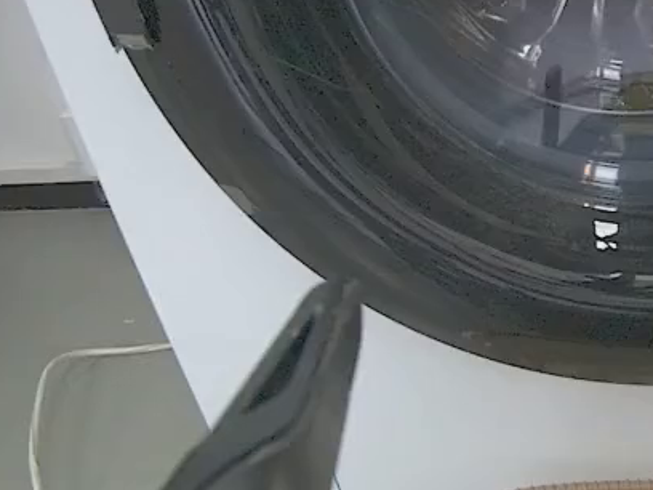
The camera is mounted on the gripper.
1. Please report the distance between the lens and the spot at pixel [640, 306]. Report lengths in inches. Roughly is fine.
Close to 15 in.
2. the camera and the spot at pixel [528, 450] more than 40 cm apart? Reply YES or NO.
YES
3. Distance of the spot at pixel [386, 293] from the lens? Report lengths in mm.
Somewhere near 417 mm.
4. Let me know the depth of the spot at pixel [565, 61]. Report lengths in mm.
Maybe 394 mm.
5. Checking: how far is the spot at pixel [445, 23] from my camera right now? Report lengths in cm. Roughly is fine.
It's roughly 39 cm from the lens.
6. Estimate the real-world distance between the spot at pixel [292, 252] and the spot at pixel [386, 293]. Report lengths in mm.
It's about 53 mm.
